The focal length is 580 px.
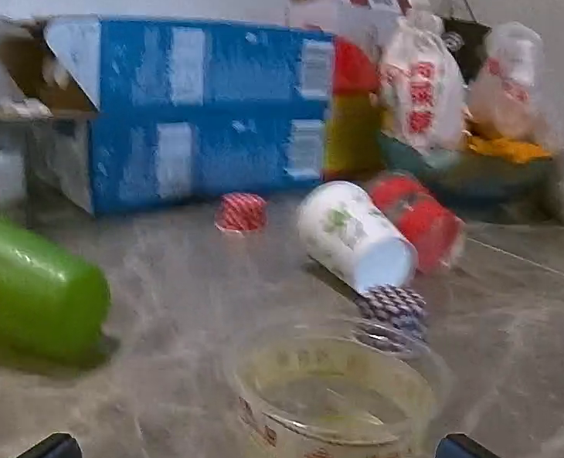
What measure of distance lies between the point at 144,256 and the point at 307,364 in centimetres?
28.3

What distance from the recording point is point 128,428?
0.251 metres

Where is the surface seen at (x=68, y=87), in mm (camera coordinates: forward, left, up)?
(585, 228, 159)

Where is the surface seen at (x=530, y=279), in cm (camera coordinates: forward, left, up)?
(47.4, -21.8, -3.9)

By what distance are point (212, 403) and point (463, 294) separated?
0.777 feet

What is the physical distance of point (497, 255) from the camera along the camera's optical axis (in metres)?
0.527

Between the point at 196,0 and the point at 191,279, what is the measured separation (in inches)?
22.82

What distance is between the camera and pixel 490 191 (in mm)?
658

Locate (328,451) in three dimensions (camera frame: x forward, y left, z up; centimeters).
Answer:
(16.0, -1.4, -6.5)

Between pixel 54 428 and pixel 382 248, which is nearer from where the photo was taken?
pixel 54 428

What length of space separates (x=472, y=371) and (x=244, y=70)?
0.424 meters

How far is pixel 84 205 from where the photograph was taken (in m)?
0.574

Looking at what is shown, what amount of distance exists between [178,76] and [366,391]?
17.54 inches

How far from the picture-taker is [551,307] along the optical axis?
0.420 m

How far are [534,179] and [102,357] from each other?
0.553 metres

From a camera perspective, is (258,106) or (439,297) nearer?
(439,297)

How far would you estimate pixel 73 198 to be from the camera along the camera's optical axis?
0.607m

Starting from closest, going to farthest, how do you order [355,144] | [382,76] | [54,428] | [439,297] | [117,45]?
[54,428]
[439,297]
[117,45]
[382,76]
[355,144]

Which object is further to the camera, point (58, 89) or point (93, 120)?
point (58, 89)

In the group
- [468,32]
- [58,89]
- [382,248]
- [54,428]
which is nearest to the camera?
[54,428]

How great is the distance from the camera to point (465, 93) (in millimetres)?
757

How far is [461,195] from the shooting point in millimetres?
667

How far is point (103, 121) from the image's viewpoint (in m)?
0.535
